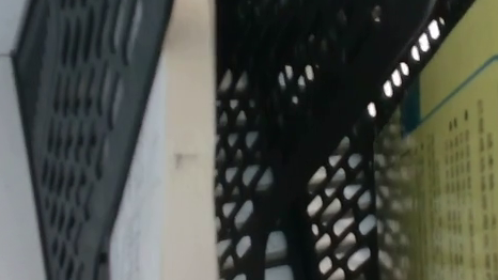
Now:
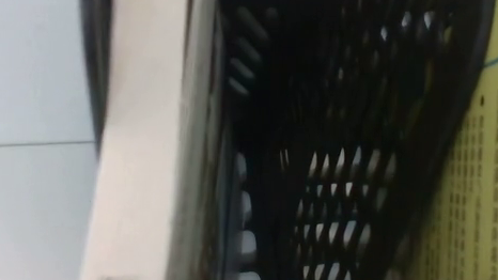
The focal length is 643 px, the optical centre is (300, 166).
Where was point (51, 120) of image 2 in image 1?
out of view
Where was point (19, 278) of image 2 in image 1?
out of view
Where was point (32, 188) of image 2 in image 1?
out of view
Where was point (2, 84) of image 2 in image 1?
out of view
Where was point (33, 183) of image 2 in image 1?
out of view
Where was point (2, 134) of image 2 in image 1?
out of view
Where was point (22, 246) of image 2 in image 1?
out of view
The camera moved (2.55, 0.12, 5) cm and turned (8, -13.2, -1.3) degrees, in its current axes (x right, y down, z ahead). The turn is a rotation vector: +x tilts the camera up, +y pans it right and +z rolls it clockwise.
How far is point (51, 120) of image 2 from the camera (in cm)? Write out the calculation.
In image 1: out of view, so can't triangulate
Estimated depth ≈ 39.7 cm
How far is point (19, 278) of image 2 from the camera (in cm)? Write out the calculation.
In image 1: out of view, so can't triangulate
Estimated depth ≈ 36.2 cm
